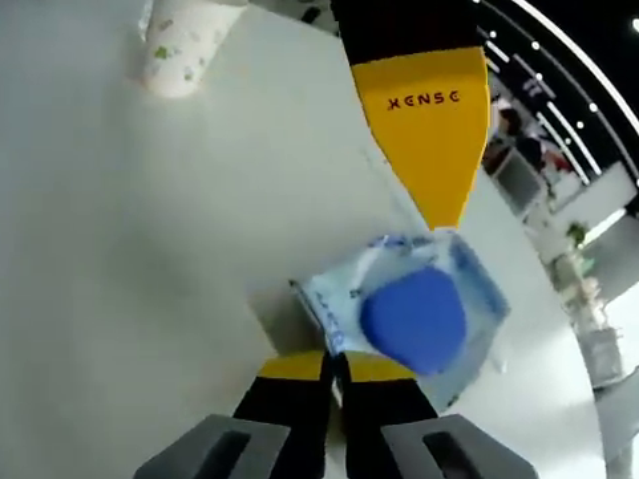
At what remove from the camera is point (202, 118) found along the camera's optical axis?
0.181 metres

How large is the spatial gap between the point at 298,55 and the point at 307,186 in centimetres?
29.8

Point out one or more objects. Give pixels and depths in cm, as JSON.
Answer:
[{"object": "printed paper cup", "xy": [182, 35], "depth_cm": 13.1}]

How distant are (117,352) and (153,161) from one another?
10.7 cm

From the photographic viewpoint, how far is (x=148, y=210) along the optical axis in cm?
12.5

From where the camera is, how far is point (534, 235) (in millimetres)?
2042

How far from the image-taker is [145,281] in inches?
4.22

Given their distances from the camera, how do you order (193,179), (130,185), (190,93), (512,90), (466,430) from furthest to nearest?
1. (512,90)
2. (190,93)
3. (193,179)
4. (130,185)
5. (466,430)

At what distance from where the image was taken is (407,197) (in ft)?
0.962

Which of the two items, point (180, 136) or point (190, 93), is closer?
point (180, 136)

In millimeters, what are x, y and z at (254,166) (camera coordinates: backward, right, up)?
(-186, -45, 50)

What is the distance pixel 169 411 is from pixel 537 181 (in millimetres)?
2113

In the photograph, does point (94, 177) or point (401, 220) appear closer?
point (94, 177)

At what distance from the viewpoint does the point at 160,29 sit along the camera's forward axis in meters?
0.124

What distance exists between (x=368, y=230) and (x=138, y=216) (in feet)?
0.537

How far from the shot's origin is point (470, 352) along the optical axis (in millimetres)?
185

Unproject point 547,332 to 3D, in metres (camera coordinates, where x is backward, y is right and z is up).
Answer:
(-0.382, 0.428, -0.183)

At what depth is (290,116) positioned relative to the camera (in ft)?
0.820
